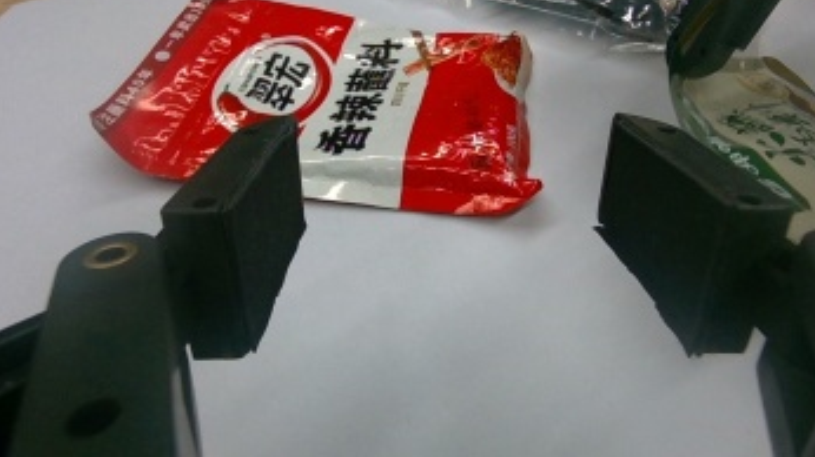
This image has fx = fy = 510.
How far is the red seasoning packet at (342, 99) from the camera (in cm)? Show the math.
Physical span: about 21.4 cm
Opposite edges: (134, 70), (526, 126)
Span in pixels = sqrt((526 - 134)^2 + (126 - 70)^2) = 396 px
Depth = focal length * physical span / span in pixels = 510 * 21.4 / 396 = 27.6 cm
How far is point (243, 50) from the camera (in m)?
0.309
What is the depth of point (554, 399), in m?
0.179
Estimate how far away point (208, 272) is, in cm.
7.7
